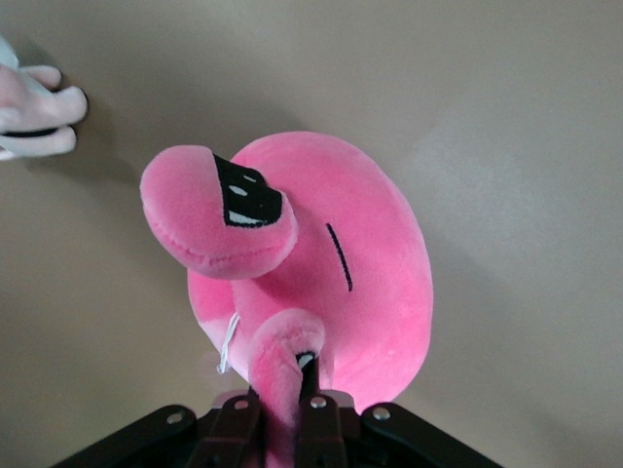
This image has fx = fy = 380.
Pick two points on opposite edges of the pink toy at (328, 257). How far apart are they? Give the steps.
Real size ~ 13.6 cm
Edge pixels: (198, 322), (414, 216)
Size in the image = sqrt((414 - 198)**2 + (322 - 216)**2) = 241 px
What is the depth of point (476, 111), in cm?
41.7
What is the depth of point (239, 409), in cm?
11.5
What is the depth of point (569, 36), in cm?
38.7
